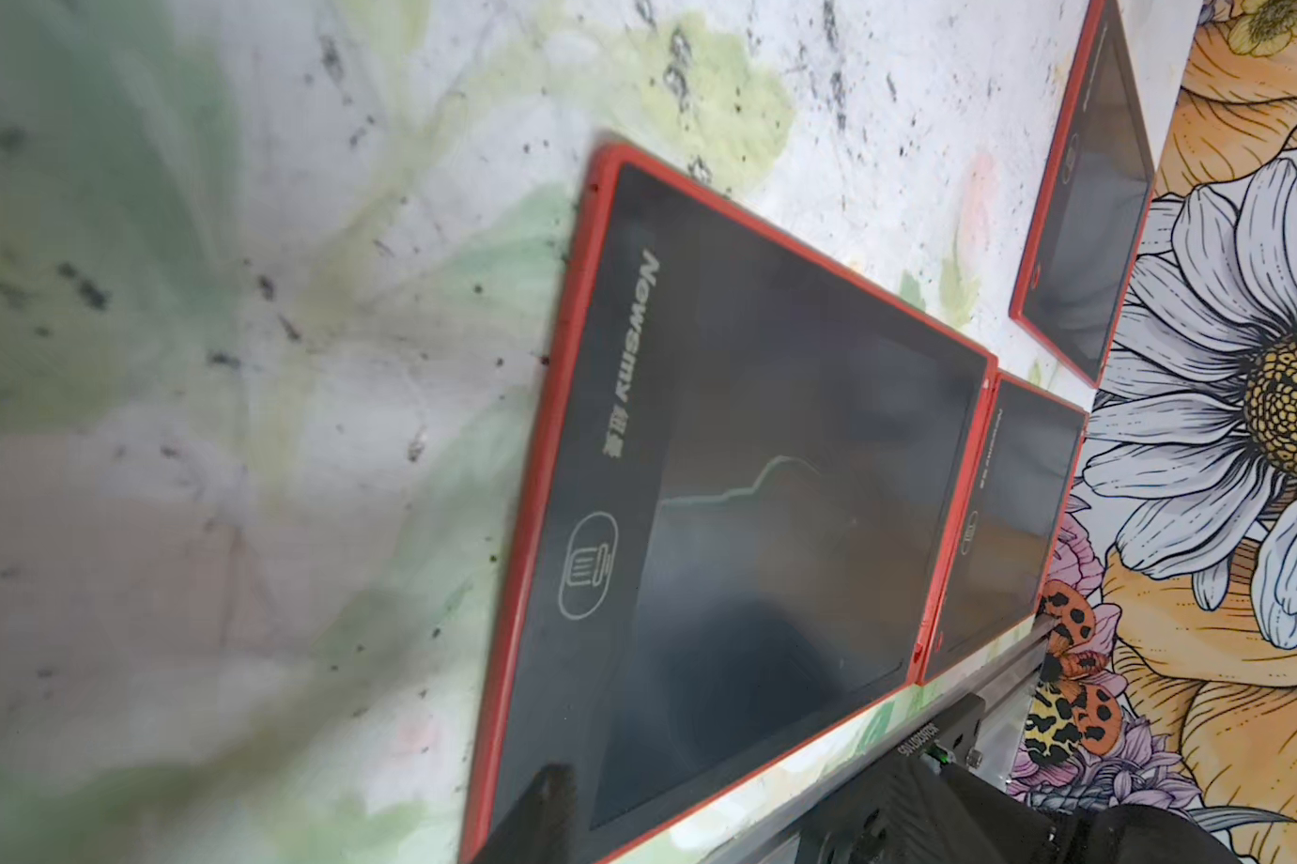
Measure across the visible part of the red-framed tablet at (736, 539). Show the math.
True size ~ 14.4 cm
Endpoints: (680, 818), (797, 243)
Apparent size = sqrt((797 - 680)**2 + (818 - 243)**2) = 587 px
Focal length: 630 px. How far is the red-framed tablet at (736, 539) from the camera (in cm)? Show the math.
Depth = focal length * true size / apparent size = 630 * 14.4 / 587 = 15.5 cm
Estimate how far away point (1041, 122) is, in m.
0.265
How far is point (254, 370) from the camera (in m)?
0.080
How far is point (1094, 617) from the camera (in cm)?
55.7
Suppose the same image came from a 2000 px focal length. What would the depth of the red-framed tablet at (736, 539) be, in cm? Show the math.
Depth = focal length * true size / apparent size = 2000 * 14.4 / 587 = 49.1 cm
